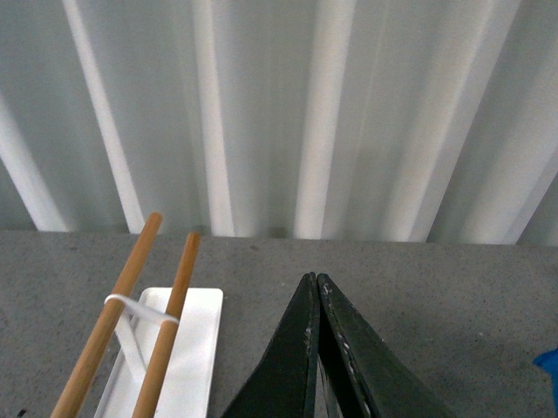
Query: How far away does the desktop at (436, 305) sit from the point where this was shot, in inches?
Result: Approximately 19.1 inches.
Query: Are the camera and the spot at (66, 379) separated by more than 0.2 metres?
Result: Yes.
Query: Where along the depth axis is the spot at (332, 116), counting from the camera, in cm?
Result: Approximately 46.0 centimetres.
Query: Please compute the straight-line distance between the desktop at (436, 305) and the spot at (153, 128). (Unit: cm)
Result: Approximately 47.1 centimetres.
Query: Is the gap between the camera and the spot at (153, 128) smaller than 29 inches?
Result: Yes.
